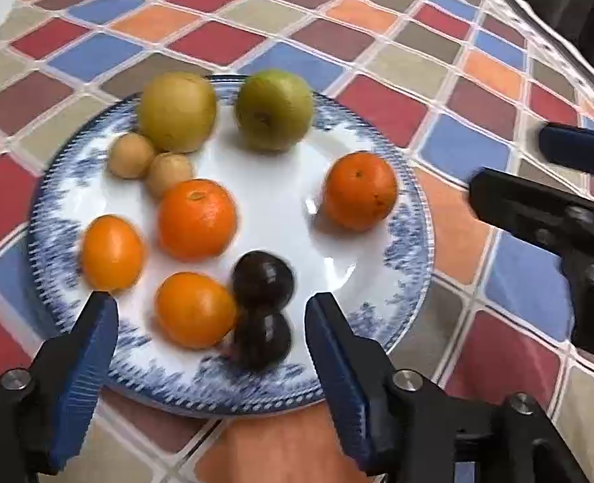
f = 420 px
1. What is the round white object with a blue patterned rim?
It is a plate.
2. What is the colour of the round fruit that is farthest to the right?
Orange
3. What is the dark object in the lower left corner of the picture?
It is one of the gripper's fingers.
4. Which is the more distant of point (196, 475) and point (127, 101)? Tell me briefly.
Point (127, 101), I'd say.
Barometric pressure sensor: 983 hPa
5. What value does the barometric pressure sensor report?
983 hPa
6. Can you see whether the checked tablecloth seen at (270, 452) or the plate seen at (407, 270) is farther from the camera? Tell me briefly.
The plate is further away.
